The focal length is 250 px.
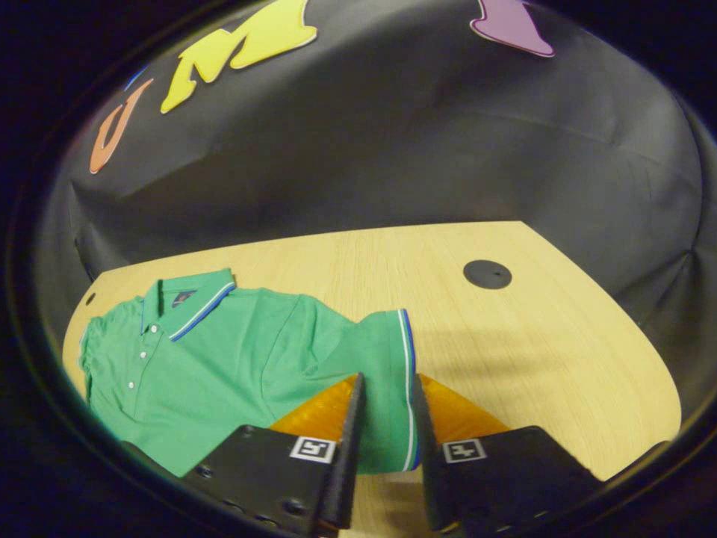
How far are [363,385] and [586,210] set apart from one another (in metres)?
0.404

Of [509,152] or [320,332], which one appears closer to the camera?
[320,332]

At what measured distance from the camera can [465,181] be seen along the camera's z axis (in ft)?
0.976

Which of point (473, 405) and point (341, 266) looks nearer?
point (473, 405)

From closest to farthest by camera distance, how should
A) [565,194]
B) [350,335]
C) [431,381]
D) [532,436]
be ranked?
[532,436] < [431,381] < [350,335] < [565,194]

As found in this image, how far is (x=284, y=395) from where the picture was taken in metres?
0.137

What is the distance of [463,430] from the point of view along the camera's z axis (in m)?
0.067

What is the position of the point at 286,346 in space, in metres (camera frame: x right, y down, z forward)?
(-0.059, 0.069, 0.176)

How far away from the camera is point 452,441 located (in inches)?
2.40

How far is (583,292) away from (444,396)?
0.699ft

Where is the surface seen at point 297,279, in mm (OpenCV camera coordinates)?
(-67, 12, 257)

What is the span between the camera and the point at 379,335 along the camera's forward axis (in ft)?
0.548

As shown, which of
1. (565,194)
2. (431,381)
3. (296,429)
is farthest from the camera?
(565,194)

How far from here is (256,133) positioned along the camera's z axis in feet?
0.881

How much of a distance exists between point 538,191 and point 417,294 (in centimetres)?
27.8

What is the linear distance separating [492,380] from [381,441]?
86mm

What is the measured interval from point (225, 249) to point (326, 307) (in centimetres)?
26.8

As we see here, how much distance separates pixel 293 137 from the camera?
10.87 inches

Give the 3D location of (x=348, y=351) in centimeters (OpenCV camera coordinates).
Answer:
(-0.9, 6.7, 16.2)

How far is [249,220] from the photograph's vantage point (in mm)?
375

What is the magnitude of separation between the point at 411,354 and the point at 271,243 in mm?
289

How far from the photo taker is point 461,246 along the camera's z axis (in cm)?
27.0

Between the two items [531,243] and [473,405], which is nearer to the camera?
[473,405]
